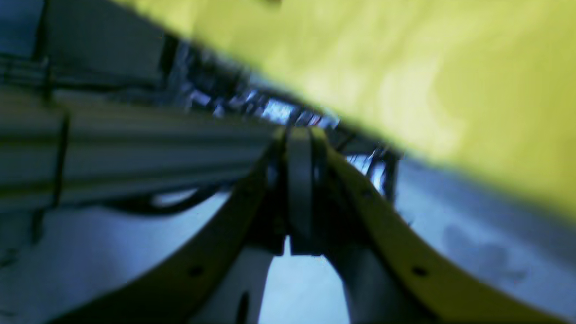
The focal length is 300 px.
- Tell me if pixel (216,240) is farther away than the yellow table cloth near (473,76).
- No
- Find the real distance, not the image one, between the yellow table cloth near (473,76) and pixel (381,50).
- ~0.061 m
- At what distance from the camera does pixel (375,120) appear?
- I'd say 0.208 m.
